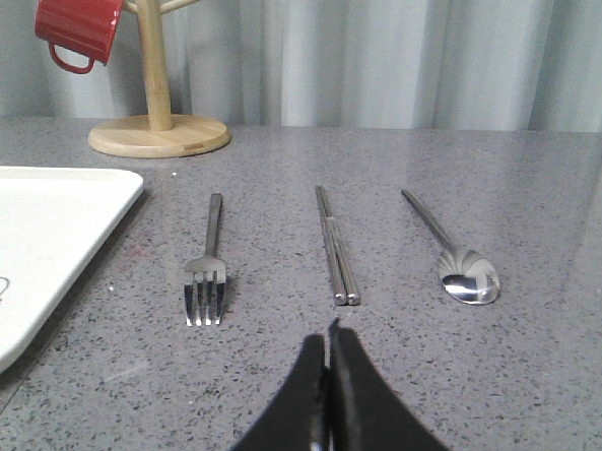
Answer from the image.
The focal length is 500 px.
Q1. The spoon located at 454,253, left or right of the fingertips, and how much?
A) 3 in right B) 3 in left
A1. A)

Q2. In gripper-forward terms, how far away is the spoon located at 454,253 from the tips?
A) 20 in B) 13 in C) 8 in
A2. C)

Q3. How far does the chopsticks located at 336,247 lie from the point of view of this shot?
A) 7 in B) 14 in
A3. B)

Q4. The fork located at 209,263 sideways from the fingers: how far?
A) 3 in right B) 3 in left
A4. B)

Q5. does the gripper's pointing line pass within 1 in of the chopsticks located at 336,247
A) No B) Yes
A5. A)

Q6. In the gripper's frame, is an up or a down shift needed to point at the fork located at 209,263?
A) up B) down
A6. B)

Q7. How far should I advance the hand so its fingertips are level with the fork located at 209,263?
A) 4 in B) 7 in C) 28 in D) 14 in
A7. B)

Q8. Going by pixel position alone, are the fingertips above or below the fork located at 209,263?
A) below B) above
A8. A)

